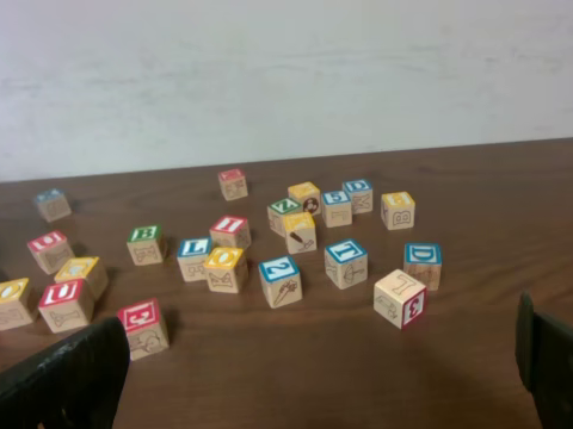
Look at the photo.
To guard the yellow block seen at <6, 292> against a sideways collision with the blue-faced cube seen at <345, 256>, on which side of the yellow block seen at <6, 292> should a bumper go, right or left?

Right.

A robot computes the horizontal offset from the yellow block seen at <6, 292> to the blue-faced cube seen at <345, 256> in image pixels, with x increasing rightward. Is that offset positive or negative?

Positive.

